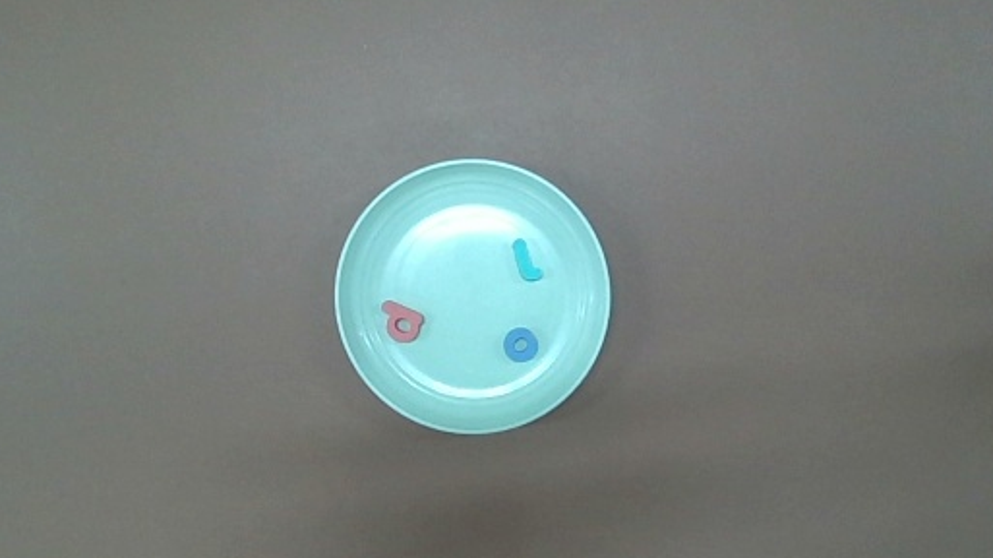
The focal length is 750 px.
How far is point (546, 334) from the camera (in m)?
0.559
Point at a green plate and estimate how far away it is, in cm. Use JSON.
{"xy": [471, 274], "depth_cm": 55.5}
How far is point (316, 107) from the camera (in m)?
0.545
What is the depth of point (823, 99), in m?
0.546
